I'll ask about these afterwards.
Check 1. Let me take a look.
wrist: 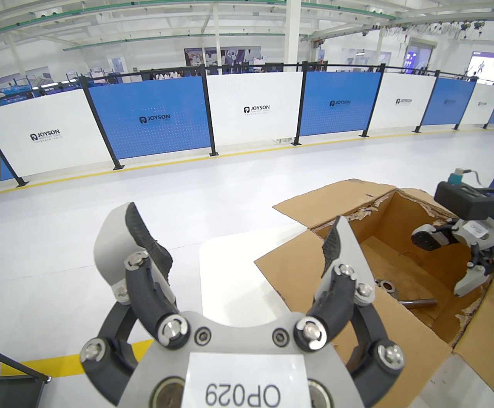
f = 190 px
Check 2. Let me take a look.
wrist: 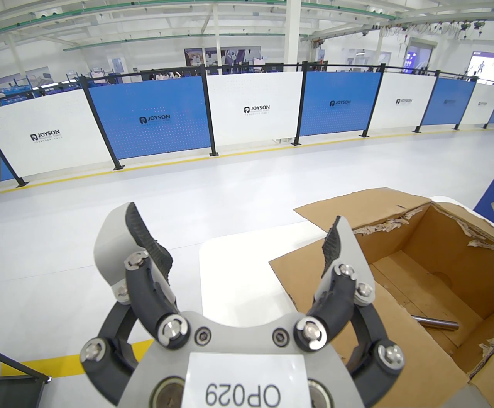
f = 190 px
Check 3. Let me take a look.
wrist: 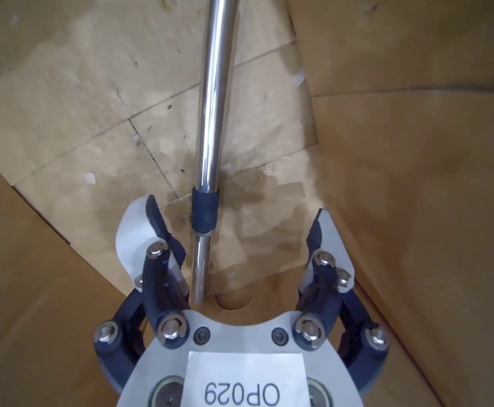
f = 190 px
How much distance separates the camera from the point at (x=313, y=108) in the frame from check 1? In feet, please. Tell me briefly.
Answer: Roughly 9.3 ft.
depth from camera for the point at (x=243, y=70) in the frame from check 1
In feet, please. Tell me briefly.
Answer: Its depth is about 8.2 ft.
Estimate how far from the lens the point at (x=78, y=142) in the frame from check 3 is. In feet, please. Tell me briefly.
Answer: That's 1.6 ft.
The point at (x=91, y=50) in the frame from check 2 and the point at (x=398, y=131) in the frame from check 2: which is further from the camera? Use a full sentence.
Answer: I think the point at (x=91, y=50) in the frame from check 2.
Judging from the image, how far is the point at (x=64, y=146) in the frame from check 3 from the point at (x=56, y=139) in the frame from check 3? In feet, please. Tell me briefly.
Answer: Around 0.1 ft.
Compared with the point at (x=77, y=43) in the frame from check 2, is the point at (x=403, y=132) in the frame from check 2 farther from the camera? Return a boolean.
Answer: False
